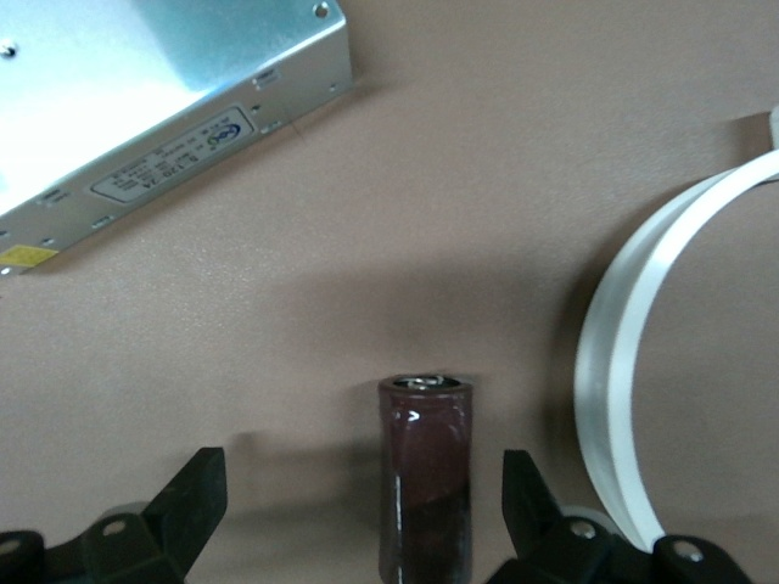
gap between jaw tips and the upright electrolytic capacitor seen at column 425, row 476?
3.3 cm.

